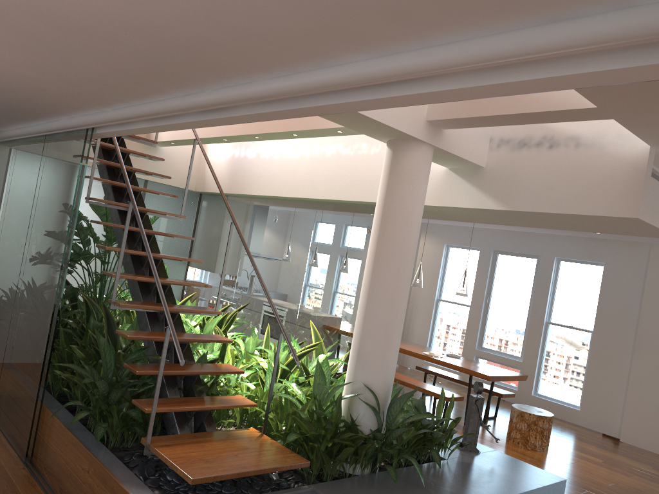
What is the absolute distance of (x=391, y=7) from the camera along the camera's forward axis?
142 cm

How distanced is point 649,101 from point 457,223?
5.48 metres

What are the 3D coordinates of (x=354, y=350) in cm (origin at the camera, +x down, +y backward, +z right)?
(70, -383, 17)

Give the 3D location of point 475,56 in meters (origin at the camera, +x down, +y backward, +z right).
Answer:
(-0.49, -1.48, 0.38)

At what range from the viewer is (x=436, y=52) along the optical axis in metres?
1.57

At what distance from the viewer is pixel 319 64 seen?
1.94 m

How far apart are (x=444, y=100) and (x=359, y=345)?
227 centimetres

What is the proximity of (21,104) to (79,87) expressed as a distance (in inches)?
43.0

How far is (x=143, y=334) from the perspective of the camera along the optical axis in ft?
12.0

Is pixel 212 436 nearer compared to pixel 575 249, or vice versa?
pixel 212 436

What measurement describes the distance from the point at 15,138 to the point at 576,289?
750 centimetres

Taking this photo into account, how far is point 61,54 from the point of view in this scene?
2.38 meters

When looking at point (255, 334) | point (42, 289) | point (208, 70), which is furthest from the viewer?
point (255, 334)

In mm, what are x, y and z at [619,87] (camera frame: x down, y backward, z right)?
(-729, -2614, 1328)

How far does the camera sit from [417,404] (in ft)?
13.7

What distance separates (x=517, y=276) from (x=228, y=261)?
190 inches

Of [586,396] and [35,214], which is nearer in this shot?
[35,214]

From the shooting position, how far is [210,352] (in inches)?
189

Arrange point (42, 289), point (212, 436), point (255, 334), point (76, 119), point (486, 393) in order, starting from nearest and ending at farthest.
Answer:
point (212, 436), point (76, 119), point (42, 289), point (255, 334), point (486, 393)

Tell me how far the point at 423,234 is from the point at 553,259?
100 inches

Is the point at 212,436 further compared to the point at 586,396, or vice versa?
the point at 586,396

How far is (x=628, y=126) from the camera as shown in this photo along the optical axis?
3.13 metres

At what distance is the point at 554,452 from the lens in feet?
21.1
